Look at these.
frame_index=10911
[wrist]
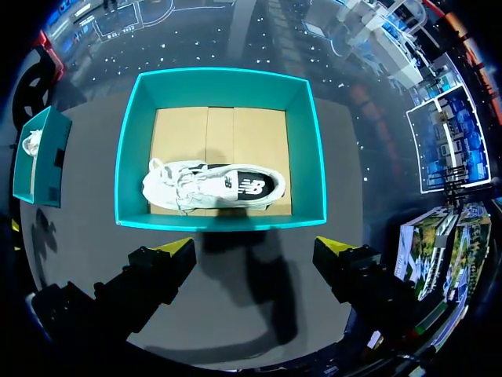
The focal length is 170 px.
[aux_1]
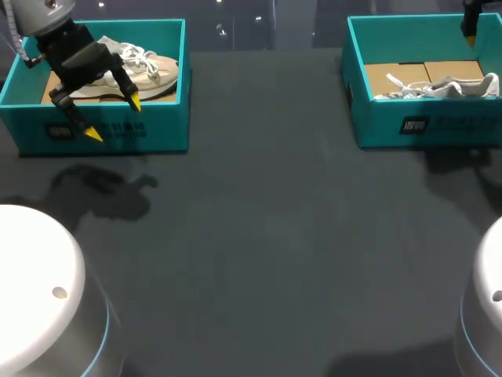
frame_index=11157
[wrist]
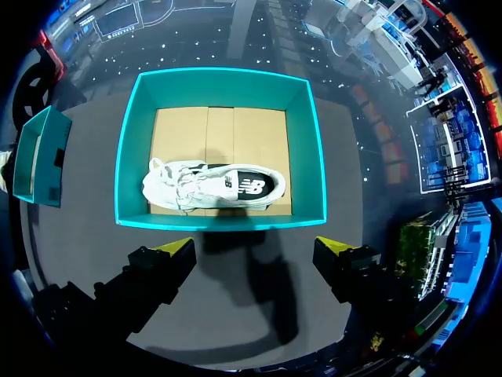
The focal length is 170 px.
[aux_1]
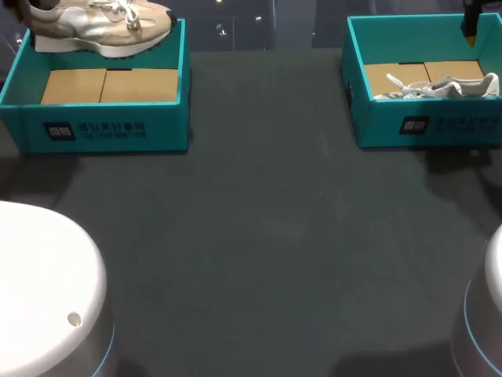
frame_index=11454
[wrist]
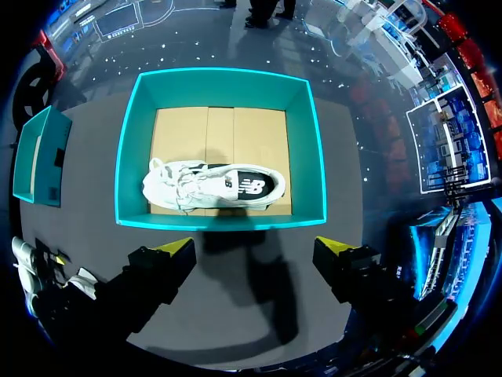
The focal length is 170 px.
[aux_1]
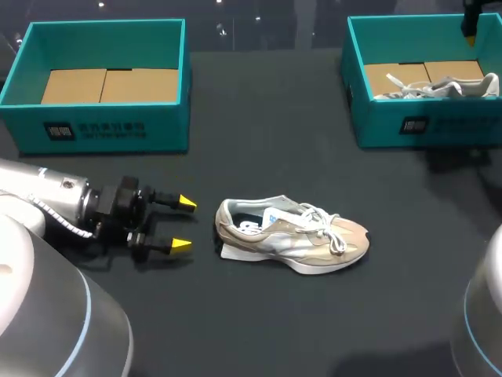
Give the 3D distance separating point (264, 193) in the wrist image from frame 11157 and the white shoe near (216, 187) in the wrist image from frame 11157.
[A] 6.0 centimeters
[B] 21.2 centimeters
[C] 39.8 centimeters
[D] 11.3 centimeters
D
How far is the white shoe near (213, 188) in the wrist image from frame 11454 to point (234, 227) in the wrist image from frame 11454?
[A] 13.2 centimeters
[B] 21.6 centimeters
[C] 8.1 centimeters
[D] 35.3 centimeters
C
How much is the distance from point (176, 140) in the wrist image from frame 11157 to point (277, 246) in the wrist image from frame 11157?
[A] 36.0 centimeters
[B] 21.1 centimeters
A
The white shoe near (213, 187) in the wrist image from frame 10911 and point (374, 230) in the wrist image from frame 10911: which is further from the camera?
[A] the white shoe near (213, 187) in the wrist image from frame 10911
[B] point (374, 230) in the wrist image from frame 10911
B
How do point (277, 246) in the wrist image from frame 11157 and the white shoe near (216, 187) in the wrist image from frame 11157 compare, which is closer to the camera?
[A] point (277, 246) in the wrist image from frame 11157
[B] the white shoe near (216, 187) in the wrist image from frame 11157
B
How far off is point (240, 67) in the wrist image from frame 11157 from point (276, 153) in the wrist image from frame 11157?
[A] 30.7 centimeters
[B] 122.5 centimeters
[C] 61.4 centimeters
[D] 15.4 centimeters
A
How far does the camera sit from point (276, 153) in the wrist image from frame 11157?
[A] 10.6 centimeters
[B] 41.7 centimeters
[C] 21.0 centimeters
B
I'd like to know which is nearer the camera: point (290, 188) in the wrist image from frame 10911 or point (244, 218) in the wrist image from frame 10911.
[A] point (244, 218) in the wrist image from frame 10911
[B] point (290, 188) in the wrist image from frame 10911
A
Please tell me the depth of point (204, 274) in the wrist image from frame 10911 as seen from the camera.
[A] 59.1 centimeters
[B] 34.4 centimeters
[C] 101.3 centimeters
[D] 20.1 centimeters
B
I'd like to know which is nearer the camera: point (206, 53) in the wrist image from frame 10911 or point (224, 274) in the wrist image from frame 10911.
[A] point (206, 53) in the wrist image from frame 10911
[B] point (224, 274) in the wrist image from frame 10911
B
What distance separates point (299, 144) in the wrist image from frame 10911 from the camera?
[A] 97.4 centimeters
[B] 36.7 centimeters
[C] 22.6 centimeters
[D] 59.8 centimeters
B
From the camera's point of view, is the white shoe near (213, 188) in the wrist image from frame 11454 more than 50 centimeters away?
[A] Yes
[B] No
B
